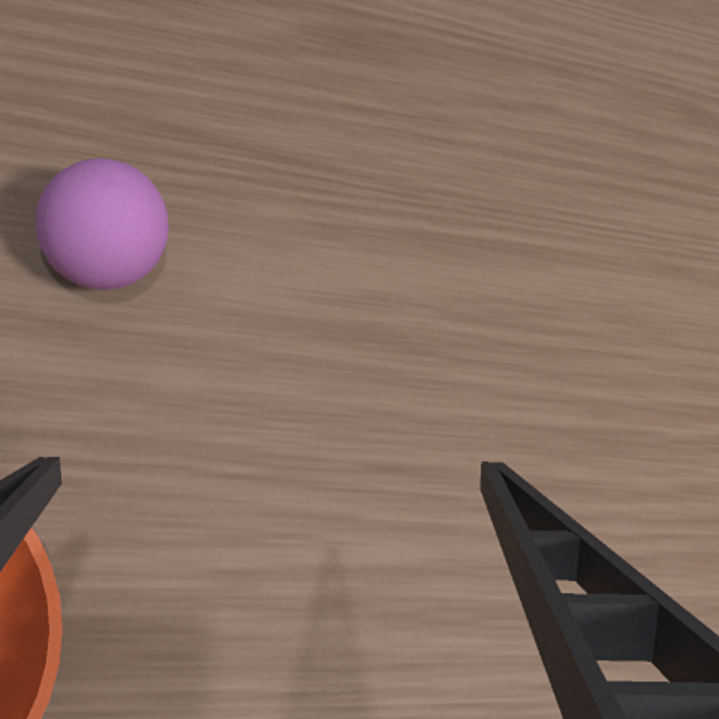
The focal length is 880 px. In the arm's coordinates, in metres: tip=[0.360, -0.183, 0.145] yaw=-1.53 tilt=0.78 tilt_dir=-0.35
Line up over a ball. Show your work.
Ball: at (102, 223)
Where the gripper would land if it went straight down: (136, 605)
Error right in the picture ≈ -0.026 m
Error up in the picture ≈ 0.098 m
Picture right, in the arm's axes = (cos(yaw), sin(yaw)) = (cos(-1.53), sin(-1.53)) = (0.041, -0.999)
Picture up, in the arm's axes = (-sin(yaw), cos(yaw)) = (0.999, 0.041)
Move = error right × picture right + error up × picture up = -0.026 × (0.041, -0.999) + 0.098 × (0.999, 0.041) = (0.097, 0.030) m
Target = tip + move = (0.360, -0.183) + (0.097, 0.030) = (0.457, -0.153) m
Length of the move = √(0.097² + 0.030²) = 0.102 m
Already lined up (within 0.02 m)? 0.102 ≥ 0.02, so no
